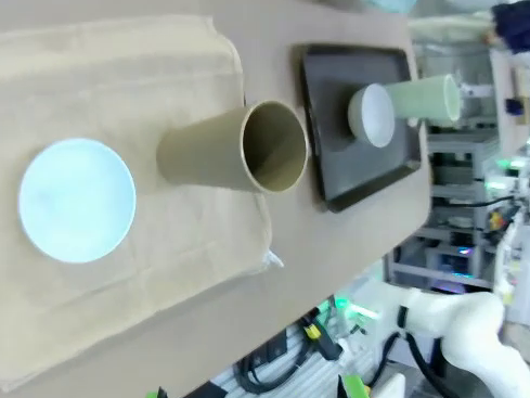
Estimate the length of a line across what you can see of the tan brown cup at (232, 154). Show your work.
True size ~ 7.1 cm
Endpoints: (232, 110), (232, 188)
Size in the image = 188 - 110 = 78 px
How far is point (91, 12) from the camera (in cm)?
35.7
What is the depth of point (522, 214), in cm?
203.0
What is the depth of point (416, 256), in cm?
303.4
